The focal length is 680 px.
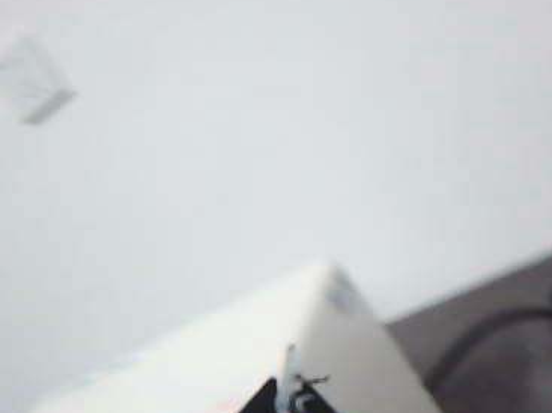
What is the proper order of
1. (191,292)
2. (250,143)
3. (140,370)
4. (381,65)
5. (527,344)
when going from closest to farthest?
(140,370), (527,344), (381,65), (250,143), (191,292)

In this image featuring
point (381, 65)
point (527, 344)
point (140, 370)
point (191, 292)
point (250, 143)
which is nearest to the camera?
point (140, 370)

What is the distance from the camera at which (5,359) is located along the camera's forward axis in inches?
43.17

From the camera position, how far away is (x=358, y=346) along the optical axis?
0.476 meters

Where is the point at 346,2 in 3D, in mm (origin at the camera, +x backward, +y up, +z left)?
(-739, 215, -75)

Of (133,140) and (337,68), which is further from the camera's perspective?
(133,140)

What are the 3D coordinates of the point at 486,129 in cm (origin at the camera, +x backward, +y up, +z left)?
(-74.5, 8.3, -22.9)

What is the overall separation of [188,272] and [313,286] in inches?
18.34

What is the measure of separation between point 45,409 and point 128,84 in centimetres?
41.0

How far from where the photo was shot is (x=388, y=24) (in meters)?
0.735

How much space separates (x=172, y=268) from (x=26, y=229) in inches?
8.95

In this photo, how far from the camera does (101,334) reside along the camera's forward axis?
1.017 meters

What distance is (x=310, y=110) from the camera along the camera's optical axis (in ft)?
2.604

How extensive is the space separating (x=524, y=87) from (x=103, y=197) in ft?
1.786

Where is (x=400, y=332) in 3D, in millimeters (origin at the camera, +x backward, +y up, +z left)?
(-813, -154, -152)

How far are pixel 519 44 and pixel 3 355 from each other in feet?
2.919

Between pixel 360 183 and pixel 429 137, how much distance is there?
0.321ft

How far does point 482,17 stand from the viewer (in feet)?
2.315

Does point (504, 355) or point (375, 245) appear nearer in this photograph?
point (504, 355)

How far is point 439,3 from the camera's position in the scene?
712mm

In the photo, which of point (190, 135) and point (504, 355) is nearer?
point (504, 355)

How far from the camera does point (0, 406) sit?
3.747ft

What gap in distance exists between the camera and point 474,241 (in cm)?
79.6
